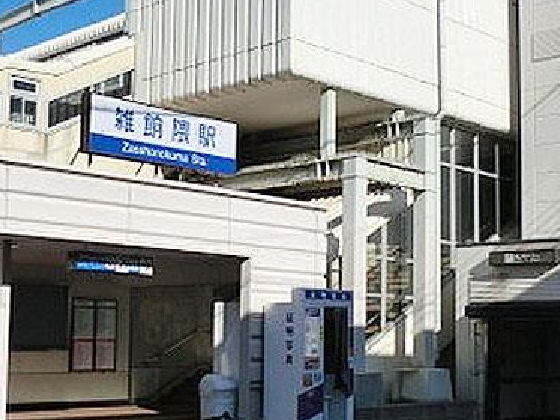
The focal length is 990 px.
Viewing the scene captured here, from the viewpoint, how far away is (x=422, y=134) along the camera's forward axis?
23.2 metres

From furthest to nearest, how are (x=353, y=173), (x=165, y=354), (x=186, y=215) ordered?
(x=165, y=354), (x=353, y=173), (x=186, y=215)

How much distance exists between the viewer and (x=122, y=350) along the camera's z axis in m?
23.3

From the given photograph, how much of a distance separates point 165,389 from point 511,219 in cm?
1045

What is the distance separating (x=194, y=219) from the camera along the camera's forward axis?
54.5 ft

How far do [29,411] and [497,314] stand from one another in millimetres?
10085

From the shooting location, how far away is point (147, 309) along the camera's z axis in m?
24.2

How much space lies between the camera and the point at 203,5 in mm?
22823

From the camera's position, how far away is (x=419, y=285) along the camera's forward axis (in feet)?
74.3

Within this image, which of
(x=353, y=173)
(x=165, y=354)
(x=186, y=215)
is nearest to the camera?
(x=186, y=215)

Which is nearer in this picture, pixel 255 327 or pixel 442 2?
pixel 255 327

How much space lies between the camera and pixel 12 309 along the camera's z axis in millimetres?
21110

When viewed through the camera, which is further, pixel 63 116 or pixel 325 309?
pixel 63 116

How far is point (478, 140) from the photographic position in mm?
25980

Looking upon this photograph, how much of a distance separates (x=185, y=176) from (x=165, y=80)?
7.68ft

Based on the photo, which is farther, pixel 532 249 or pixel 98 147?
pixel 532 249

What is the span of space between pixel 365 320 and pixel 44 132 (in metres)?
8.44

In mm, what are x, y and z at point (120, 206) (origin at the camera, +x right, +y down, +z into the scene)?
(-2497, -61, 15410)

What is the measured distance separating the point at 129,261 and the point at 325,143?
6.67 meters

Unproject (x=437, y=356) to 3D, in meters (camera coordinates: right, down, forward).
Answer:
(3.58, 3.34, 22.78)

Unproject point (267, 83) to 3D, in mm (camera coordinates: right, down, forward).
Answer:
(-269, -2707, 21347)

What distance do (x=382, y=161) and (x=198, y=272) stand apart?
15.0 ft

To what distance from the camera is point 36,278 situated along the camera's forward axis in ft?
69.1
